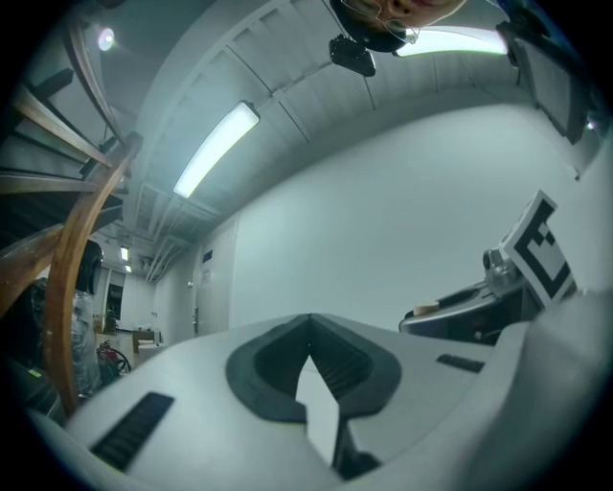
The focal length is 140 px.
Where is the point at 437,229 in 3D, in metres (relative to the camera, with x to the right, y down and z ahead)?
(0.460, -0.052, 0.407)

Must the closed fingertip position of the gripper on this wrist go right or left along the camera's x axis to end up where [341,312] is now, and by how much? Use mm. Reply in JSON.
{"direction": "right", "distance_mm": 118}

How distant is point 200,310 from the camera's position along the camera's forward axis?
1031 millimetres

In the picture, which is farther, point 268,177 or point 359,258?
point 268,177

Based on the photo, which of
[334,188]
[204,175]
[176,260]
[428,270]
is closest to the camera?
[428,270]

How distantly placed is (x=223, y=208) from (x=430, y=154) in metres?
1.615

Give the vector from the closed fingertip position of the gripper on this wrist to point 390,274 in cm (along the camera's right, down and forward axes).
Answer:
(28.0, 5.2, 34.4)

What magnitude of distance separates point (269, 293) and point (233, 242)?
1.796 feet

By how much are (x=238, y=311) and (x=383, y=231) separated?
87.8cm

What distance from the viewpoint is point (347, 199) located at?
62.7cm

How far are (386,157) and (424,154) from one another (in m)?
0.184

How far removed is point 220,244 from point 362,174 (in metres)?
1.152

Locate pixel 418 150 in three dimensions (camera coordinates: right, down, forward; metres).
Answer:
(0.526, -0.446, 0.510)

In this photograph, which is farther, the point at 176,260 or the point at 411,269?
the point at 176,260

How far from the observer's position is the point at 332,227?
2.040ft

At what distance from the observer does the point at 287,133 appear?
0.859 metres

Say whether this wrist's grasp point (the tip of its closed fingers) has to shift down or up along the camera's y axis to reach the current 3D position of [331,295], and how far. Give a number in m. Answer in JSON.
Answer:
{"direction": "down", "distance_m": 0.144}

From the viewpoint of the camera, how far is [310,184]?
0.773 metres

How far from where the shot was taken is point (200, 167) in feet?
2.414

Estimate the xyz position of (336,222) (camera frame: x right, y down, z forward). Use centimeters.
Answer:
(13.0, -9.3, 61.9)

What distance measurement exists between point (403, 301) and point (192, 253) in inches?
78.39

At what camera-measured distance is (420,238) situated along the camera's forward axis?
43.1 centimetres

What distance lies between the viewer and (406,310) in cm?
39.2

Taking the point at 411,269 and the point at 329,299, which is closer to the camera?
the point at 411,269

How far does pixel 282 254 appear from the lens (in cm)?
72.1

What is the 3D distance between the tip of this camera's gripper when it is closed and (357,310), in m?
0.437

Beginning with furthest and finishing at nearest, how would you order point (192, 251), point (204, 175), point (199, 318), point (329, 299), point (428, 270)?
point (192, 251) → point (199, 318) → point (204, 175) → point (329, 299) → point (428, 270)
